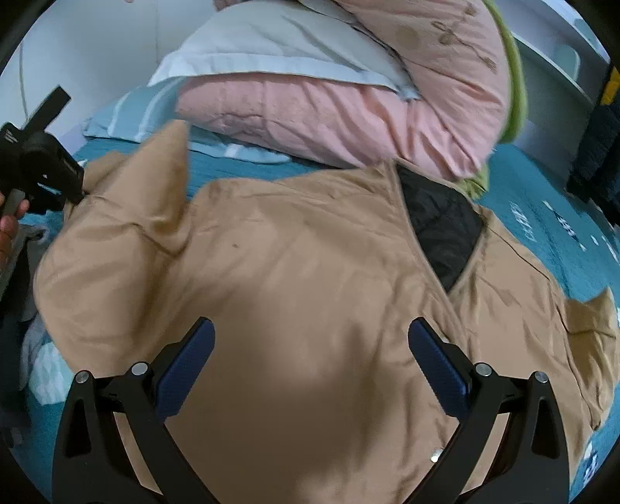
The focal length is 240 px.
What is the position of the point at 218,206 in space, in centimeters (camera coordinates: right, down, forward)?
(-8.8, -4.4, 21.5)

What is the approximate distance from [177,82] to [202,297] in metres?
0.411

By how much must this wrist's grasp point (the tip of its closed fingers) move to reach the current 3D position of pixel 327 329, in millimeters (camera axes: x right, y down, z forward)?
(10, 14, 24)

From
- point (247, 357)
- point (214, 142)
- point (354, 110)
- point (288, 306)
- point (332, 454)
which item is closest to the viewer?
point (332, 454)

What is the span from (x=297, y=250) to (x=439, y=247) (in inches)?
4.88

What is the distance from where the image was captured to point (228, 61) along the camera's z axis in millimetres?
209

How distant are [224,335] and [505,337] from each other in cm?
23.3

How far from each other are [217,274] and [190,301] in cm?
3.0

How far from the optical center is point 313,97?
0.229m

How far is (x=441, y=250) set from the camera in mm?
187

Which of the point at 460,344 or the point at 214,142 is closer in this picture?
the point at 460,344

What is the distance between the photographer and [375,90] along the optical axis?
21.7 cm

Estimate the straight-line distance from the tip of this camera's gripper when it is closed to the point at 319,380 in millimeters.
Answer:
42

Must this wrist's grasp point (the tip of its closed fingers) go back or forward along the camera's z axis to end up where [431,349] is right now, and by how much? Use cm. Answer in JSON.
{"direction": "back", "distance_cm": 4.4}

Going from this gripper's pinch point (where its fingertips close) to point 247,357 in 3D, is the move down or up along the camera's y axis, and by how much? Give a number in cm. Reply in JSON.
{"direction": "down", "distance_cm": 2.9}

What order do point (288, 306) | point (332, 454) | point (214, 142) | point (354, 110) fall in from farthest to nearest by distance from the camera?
point (214, 142) → point (354, 110) → point (288, 306) → point (332, 454)

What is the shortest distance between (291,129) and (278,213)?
11.8cm

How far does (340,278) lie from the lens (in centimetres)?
18.0

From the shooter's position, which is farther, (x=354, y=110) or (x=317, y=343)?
(x=354, y=110)

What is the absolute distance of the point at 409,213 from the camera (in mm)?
198

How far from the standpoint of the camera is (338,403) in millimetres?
123

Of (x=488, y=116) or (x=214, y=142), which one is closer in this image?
(x=488, y=116)

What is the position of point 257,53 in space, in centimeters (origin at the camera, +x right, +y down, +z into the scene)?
(-6.4, -24.1, 20.7)

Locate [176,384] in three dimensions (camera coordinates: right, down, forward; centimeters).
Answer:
(-5.0, 4.9, 6.9)

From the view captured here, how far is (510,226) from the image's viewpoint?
0.255m

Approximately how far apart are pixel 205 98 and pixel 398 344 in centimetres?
34.7

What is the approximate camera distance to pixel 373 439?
0.353 ft
